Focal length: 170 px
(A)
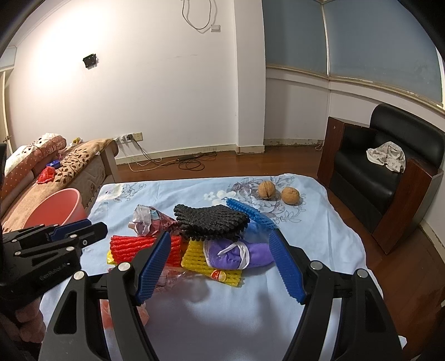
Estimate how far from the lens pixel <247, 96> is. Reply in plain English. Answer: Relative to the camera, pixel <247, 96> sits at a depth of 1.4 metres.
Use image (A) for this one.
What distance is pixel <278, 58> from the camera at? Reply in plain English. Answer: The distance between the lens and pixel <278, 58> is 1.4 metres.
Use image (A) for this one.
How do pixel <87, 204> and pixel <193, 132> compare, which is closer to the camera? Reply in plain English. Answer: Of pixel <87, 204> and pixel <193, 132>, the lower depth value goes to pixel <87, 204>.
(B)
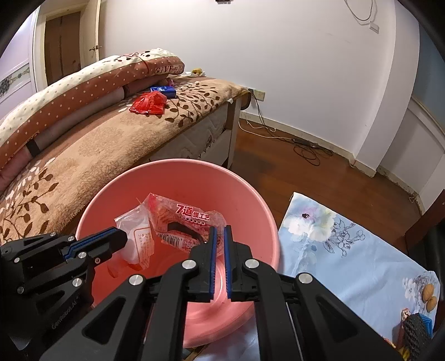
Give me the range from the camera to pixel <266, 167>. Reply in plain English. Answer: Pixel <266, 167> has a depth from the camera of 1.1 metres.
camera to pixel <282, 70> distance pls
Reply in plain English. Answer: As far as I can tell, pixel <282, 70> is 1.1 metres from the camera.
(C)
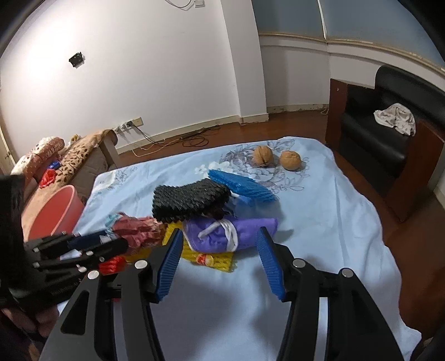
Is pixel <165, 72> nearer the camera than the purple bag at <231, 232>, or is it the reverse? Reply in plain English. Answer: Between pixel <165, 72> and the purple bag at <231, 232>, the one closer to the camera is the purple bag at <231, 232>.
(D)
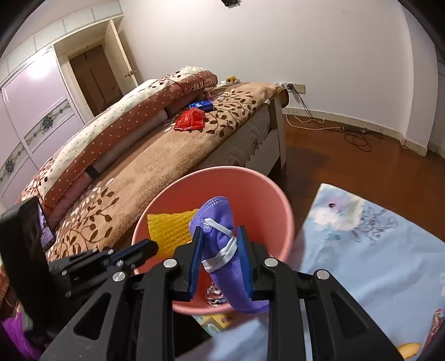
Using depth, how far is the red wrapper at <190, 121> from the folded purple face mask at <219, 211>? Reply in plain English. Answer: The red wrapper at <190, 121> and the folded purple face mask at <219, 211> are 0.4 metres apart.
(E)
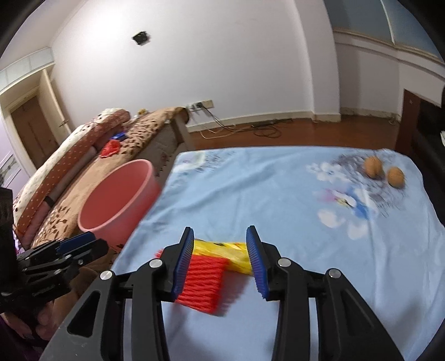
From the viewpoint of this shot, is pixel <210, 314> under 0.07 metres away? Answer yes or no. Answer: No
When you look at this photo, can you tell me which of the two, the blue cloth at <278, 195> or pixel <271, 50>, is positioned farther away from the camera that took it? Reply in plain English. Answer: Between pixel <271, 50> and the blue cloth at <278, 195>, the one that lies farther from the camera is pixel <271, 50>.
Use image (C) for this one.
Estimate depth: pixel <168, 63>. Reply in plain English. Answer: From where the picture was taken, pixel <168, 63> is about 1.2 metres away.
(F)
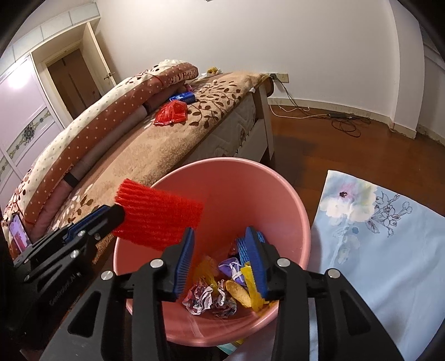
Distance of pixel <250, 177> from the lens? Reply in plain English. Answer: Looking through the camera, pixel <250, 177> is about 0.2 metres away.
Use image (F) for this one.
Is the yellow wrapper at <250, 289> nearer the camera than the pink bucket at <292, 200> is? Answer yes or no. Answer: No
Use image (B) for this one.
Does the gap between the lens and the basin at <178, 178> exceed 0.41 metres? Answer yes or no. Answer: No
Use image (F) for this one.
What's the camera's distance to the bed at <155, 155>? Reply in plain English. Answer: The bed at <155, 155> is at a depth of 0.3 metres.
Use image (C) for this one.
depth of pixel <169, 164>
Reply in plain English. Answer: Pixel <169, 164> sits 0.3 metres from the camera.
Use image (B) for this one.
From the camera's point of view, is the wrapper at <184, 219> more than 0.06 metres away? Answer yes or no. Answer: Yes
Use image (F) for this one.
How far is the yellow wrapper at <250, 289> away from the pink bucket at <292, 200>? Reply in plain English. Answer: As the crow flies, the yellow wrapper at <250, 289> to the pink bucket at <292, 200> is 0.2 metres.
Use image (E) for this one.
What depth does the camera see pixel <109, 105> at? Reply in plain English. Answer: The photo places pixel <109, 105> at a depth of 1.7 metres.
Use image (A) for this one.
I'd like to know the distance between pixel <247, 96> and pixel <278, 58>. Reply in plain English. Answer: As the crow flies, pixel <247, 96> to pixel <278, 58> is 0.7 metres.
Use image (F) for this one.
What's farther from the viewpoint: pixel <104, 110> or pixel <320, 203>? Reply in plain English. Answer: For pixel <104, 110> versus pixel <320, 203>, the deeper object is pixel <104, 110>.
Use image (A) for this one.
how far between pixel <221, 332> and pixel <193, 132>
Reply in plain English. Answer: Pixel <221, 332> and pixel <193, 132> sit about 1.7 metres from each other.
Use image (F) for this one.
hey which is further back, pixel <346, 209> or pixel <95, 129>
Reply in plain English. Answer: Between pixel <346, 209> and pixel <95, 129>, the greater distance from the camera belongs to pixel <95, 129>.
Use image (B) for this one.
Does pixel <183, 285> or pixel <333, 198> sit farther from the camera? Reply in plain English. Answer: For pixel <183, 285> versus pixel <333, 198>, the deeper object is pixel <333, 198>.
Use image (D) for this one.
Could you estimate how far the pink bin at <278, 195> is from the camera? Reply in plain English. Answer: Looking through the camera, the pink bin at <278, 195> is about 0.2 metres away.
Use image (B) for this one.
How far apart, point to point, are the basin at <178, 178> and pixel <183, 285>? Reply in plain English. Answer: The real-world distance between the basin at <178, 178> and pixel <183, 285> is approximately 0.2 metres.
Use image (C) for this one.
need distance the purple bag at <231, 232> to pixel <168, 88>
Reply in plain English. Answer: The distance from the purple bag at <231, 232> to pixel <168, 88> is 1.7 metres.
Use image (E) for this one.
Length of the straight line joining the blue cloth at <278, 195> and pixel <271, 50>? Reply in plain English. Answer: As the crow flies, the blue cloth at <278, 195> to pixel <271, 50> is 1.5 metres.
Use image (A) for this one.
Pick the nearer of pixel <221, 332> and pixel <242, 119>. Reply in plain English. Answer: Depth-wise, of pixel <221, 332> and pixel <242, 119>, the nearer is pixel <221, 332>.
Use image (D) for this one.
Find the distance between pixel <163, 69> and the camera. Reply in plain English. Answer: The range from the camera to pixel <163, 69> is 1.9 metres.
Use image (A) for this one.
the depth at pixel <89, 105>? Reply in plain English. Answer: From where the picture was taken, pixel <89, 105> is about 1.3 metres away.
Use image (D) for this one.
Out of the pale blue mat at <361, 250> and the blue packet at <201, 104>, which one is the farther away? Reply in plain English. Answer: Of the pale blue mat at <361, 250> and the blue packet at <201, 104>, the one sitting further away is the blue packet.
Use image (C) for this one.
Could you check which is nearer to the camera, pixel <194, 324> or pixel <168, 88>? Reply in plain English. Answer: When pixel <194, 324> and pixel <168, 88> are compared by distance to the camera, the closer is pixel <194, 324>.
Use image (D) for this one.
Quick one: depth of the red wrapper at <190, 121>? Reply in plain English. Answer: The photo places the red wrapper at <190, 121> at a depth of 0.5 metres.
